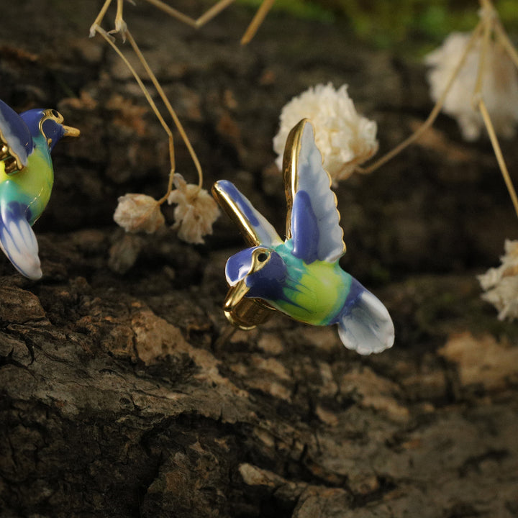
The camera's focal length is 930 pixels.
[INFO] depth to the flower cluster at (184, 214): 70 millimeters
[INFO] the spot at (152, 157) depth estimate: 82 millimeters
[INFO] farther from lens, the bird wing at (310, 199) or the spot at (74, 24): The spot at (74, 24)
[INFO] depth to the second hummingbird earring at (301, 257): 63 millimeters
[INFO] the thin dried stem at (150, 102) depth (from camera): 71 millimeters
